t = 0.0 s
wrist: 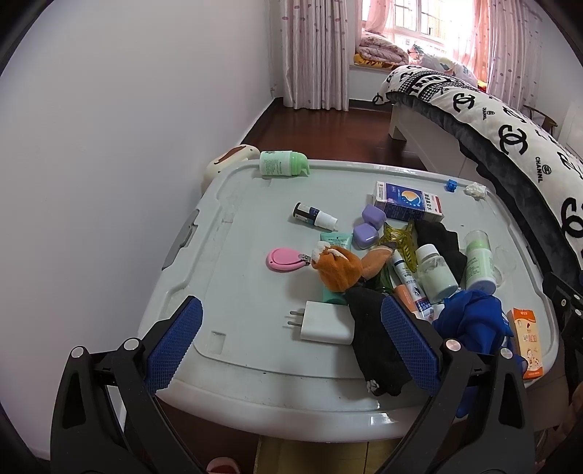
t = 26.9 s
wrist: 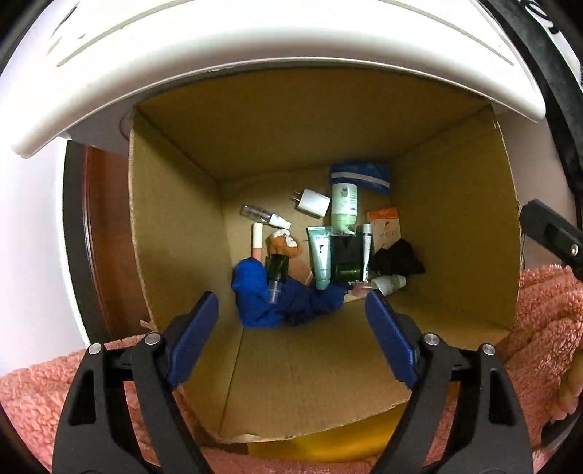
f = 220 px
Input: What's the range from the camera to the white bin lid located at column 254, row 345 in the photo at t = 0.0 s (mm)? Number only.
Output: 213
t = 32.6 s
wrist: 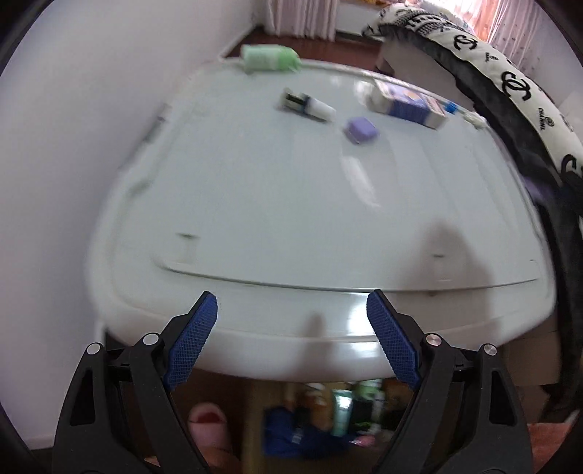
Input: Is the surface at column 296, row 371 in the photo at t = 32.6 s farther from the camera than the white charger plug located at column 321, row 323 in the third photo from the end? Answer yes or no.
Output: No
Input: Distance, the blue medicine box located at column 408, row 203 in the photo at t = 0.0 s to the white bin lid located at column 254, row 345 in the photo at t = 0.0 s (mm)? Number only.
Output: 291
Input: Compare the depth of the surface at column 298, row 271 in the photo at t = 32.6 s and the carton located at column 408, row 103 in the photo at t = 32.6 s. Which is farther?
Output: carton located at column 408, row 103 in the photo at t = 32.6 s
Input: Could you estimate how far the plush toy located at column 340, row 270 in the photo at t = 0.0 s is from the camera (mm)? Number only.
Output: 204
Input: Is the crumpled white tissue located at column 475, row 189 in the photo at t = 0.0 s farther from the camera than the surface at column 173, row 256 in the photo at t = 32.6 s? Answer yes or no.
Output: Yes
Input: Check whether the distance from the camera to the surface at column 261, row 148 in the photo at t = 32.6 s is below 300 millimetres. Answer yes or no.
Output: Yes
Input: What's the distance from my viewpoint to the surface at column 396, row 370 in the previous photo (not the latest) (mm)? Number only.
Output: 64
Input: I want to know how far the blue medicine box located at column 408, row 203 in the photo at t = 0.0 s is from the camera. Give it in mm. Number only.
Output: 310
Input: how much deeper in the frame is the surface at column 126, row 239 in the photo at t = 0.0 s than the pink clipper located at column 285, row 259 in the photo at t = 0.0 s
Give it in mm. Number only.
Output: 140
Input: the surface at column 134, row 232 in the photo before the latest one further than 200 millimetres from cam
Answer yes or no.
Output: No
